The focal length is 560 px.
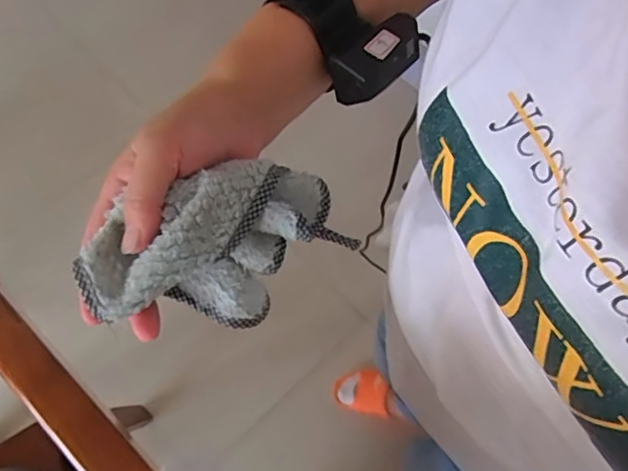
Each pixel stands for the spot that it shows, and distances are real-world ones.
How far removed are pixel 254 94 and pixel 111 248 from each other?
0.414ft

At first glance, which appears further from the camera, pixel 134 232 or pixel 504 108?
pixel 134 232

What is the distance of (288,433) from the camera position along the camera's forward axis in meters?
1.296

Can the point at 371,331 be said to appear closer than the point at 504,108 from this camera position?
No

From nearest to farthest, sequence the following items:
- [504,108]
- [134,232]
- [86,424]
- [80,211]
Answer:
[504,108], [134,232], [86,424], [80,211]

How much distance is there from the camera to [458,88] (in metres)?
0.250

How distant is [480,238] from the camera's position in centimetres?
25.7

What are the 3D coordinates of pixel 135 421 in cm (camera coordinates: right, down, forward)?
(-38.5, 40.1, 121.4)

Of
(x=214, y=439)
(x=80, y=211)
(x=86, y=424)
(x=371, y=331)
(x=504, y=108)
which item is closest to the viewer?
(x=504, y=108)

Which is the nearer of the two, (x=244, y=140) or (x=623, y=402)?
(x=623, y=402)

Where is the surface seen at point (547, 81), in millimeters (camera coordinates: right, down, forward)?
(91, -60, 219)

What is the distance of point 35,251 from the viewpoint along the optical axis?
1.503 m

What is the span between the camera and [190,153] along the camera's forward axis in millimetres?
305

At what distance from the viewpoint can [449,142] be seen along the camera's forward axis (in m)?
0.258

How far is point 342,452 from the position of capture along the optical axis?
1.294 m

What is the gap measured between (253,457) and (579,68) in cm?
120.6

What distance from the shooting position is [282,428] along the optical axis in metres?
1.300

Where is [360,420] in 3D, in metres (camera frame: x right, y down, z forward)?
(0.111, 0.438, 1.332)

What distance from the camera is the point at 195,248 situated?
29.8 centimetres

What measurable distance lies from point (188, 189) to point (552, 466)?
10.47 inches

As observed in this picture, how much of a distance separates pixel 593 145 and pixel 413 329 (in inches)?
8.63

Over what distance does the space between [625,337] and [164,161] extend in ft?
0.738

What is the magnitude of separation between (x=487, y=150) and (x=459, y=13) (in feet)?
0.232
